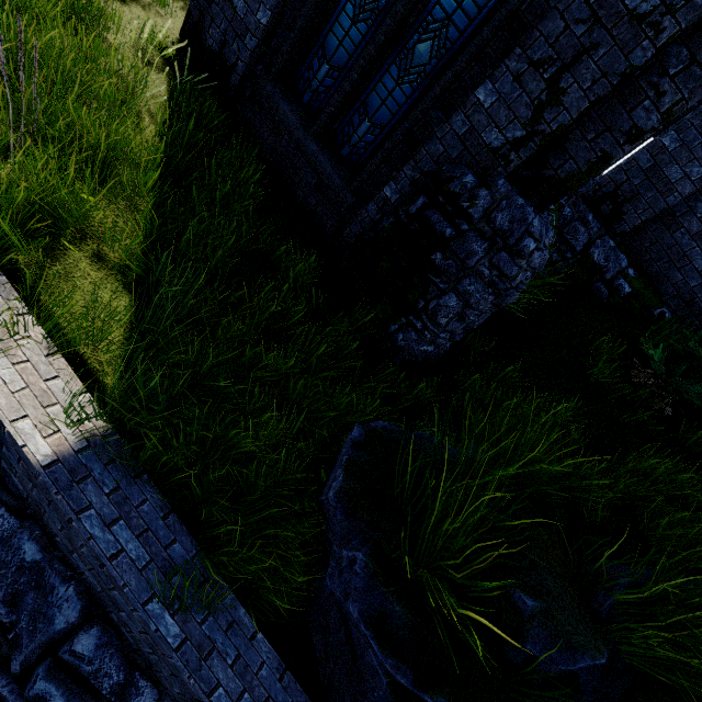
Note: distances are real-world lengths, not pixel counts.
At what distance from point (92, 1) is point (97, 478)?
233 inches

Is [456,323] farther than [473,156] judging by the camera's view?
Yes

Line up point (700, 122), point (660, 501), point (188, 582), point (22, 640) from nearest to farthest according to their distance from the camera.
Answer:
point (188, 582) → point (22, 640) → point (660, 501) → point (700, 122)

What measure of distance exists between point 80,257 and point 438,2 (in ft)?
16.0

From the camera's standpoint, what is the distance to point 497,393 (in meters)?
5.09

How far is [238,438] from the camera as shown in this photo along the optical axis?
298 cm

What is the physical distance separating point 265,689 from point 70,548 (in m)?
1.80

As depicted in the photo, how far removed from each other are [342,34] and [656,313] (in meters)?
6.68

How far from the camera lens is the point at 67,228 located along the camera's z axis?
3270 mm

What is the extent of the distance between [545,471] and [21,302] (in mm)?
4698

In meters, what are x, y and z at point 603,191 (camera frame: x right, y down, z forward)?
(4.35, -2.75, 6.04)

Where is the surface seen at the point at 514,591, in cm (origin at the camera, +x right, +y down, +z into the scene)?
(110, 161, 235)

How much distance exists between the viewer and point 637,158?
5.69m

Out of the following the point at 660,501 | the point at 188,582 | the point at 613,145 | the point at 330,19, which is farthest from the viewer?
the point at 330,19

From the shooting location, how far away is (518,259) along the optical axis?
4.22 metres

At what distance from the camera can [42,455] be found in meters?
2.37

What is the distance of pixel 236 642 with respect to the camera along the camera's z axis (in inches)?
102

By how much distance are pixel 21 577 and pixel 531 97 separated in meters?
6.50

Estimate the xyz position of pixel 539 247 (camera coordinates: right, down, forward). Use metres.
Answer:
(2.29, -1.26, 4.27)

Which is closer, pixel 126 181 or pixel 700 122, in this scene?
pixel 126 181

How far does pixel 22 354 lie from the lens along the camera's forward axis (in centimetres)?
255

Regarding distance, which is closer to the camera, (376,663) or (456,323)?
(376,663)

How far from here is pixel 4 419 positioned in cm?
233
